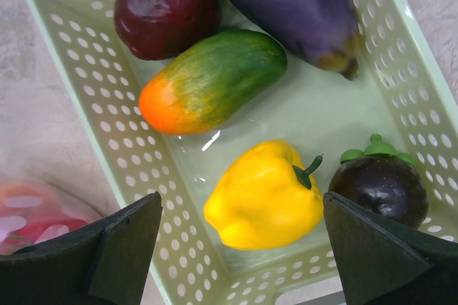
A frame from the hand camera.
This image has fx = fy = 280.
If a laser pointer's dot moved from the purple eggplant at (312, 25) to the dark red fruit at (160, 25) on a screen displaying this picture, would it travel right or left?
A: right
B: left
B
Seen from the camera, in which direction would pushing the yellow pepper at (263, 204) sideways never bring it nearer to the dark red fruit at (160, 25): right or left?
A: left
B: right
B
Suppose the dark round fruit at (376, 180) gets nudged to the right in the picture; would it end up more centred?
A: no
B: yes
A
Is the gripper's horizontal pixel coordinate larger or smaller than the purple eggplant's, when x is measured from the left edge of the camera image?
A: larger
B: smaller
B
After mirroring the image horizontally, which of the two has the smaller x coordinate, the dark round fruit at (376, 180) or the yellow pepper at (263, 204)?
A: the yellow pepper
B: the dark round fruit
B
